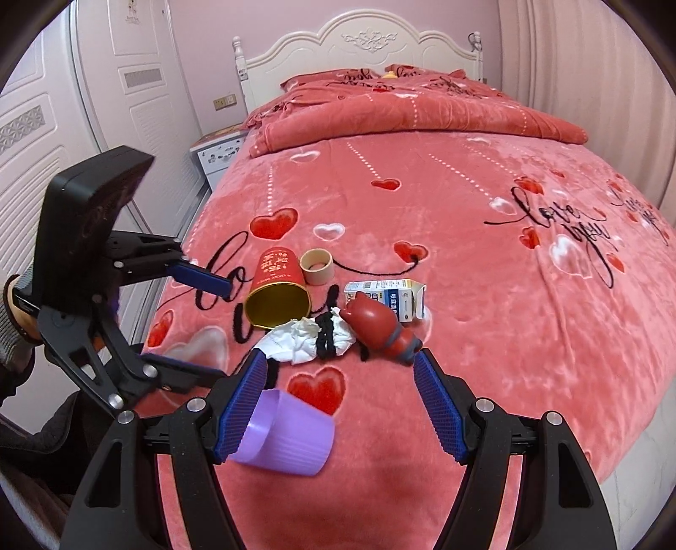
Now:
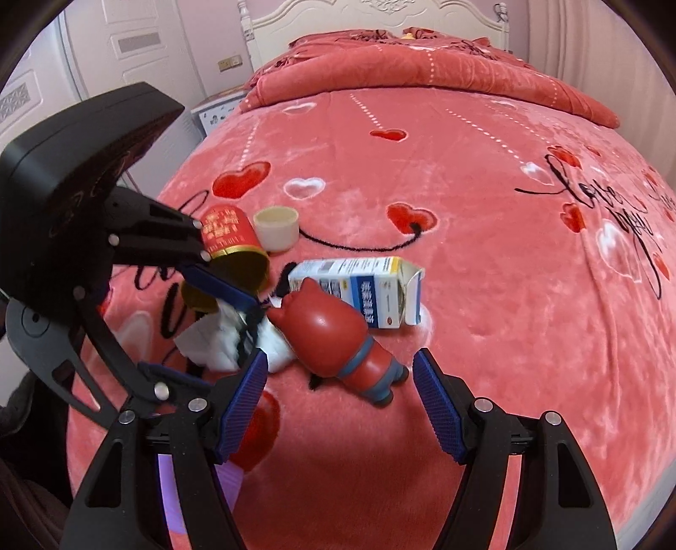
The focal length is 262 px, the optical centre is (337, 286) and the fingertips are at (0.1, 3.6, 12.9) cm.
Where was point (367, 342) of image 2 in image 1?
[398, 326]
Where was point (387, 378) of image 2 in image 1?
[411, 346]
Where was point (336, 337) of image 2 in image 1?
[381, 323]
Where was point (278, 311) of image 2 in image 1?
[345, 312]
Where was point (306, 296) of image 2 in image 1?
[360, 301]
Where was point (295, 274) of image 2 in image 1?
[348, 290]
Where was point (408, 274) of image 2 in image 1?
[417, 288]
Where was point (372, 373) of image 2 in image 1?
[403, 344]
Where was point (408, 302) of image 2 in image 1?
[417, 304]
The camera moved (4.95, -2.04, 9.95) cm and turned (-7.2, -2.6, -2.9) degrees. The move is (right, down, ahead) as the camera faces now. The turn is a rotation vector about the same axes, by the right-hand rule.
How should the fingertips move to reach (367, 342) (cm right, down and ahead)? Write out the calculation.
Same point in image 1: (398, 326)
Lens distortion: small
Corrected for the turn = (398, 326) rotated by (7.2, 2.6, 2.9) degrees = (409, 296)
Disparity in y = 296 - 342 = -46 px
Pixels from centre = 296 - 286 = 10 px
Depth = (focal length × move down - pixels from centre × move ahead) / disparity = (262 × (-2.04) - 10 × 9.95) / (-46) = (-534.48 - 99.5) / (-46) = -633.98 / (-46) = 13.8 cm
Right of the camera = (x - centre x) × depth / focal length = (367 - 337) × 13.8 / 262 = 1.6 cm
Down from the camera = (y - centre y) × depth / focal length = (342 - 286) × 13.8 / 262 = 2.9 cm
Offset = (right, down, depth) - fingertips = (1.6, 2.9, 13.8) - (0.1, 3.6, 12.9) = (1.5, -0.7, 0.9) cm
Between the fingers? maybe
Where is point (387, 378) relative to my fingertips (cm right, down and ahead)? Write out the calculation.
Same point in image 1: (411, 346)
Lens distortion: small
Corrected for the turn = (411, 346) rotated by (7.2, 2.6, 2.9) degrees = (420, 317)
Disparity in y = 317 - 378 = -61 px
Pixels from centre = 317 - 286 = 31 px
Depth = (focal length × move down - pixels from centre × move ahead) / disparity = (262 × (-2.04) - 31 × 9.95) / (-61) = (-534.48 - 308.45) / (-61) = -842.93 / (-61) = 13.8 cm
Right of the camera ≈ 2.8 cm
Down from the camera ≈ 5.1 cm
Offset = (right, down, depth) - fingertips = (2.8, 5.1, 13.8) - (0.1, 3.6, 12.9) = (2.7, 1.5, 0.9) cm
Between the fingers? maybe
